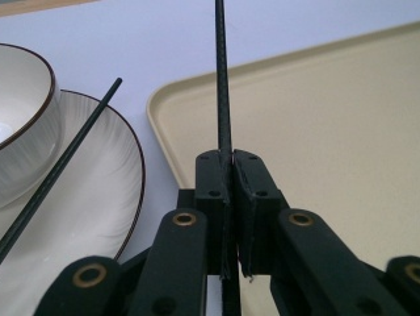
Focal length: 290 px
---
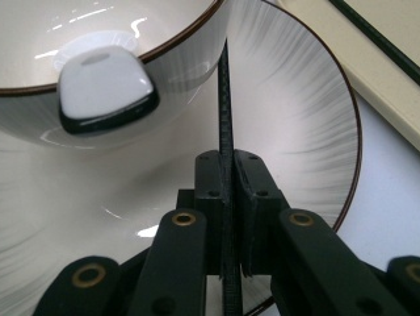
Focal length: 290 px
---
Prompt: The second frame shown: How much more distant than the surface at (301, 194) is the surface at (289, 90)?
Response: 0.03 m

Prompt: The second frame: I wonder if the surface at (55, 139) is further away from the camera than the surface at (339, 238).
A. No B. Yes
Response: B.

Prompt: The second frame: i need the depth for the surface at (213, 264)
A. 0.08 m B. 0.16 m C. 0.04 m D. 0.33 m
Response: A.

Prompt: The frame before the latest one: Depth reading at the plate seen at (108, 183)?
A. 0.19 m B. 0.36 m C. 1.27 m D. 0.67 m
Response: A.

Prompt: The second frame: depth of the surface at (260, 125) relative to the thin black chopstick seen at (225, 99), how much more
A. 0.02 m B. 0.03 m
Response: B.

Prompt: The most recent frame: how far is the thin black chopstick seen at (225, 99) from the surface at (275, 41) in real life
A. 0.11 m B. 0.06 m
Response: B.

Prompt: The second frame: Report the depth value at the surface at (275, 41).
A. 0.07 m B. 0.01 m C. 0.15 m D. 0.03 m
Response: C.

